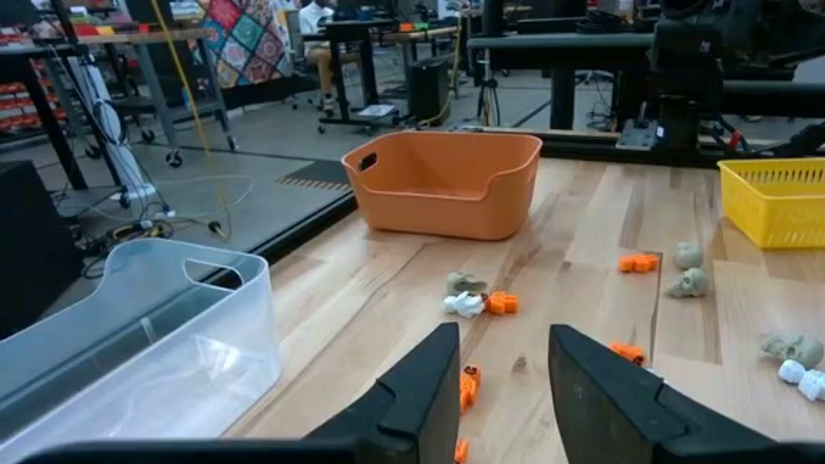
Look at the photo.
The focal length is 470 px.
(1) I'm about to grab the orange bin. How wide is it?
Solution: Just about 19.3 centimeters.
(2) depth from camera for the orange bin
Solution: I'd estimate 60.0 centimeters.
